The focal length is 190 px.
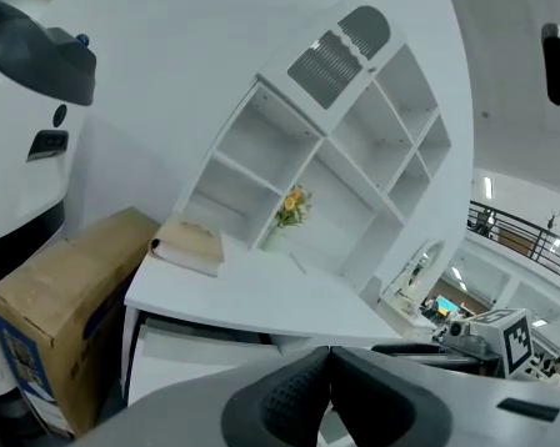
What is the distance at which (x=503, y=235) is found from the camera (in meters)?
2.826

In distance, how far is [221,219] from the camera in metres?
0.887

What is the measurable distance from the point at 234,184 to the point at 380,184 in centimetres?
71.8

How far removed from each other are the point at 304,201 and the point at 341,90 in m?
0.469

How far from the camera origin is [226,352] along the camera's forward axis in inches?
15.97

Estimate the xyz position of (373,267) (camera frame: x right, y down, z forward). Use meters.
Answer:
(0.581, 0.272, 1.060)

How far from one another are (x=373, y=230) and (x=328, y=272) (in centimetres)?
43.4

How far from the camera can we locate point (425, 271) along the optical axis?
1786mm

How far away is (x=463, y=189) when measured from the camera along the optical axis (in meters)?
1.563

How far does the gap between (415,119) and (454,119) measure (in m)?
0.828

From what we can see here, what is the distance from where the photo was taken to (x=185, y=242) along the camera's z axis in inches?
17.57

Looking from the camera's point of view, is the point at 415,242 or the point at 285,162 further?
the point at 415,242

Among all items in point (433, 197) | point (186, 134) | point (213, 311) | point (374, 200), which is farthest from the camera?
point (433, 197)

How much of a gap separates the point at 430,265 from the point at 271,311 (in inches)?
91.21

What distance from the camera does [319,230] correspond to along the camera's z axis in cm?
111.6

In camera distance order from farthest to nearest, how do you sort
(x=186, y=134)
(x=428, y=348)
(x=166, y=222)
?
(x=186, y=134) → (x=166, y=222) → (x=428, y=348)

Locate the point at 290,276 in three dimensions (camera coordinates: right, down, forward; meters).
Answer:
(0.039, 0.217, 0.755)

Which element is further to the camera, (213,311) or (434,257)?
(434,257)

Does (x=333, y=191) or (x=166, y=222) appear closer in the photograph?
(x=166, y=222)

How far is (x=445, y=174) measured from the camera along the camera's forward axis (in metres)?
1.335

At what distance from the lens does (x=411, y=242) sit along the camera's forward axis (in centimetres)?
149.3

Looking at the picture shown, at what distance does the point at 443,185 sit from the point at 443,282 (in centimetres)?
495.7

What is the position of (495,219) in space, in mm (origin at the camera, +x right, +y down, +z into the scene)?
(5796, -443, 3119)
